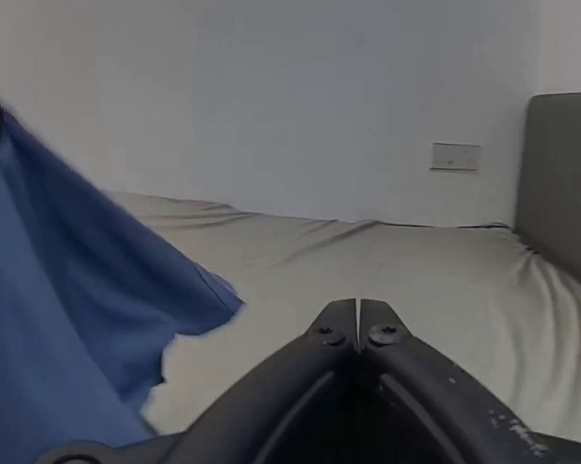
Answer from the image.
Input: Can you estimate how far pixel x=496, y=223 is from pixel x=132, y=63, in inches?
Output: about 59 inches
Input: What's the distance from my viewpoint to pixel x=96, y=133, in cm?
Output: about 149 centimetres
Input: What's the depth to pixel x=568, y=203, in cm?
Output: about 94 centimetres
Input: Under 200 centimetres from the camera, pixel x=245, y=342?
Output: yes
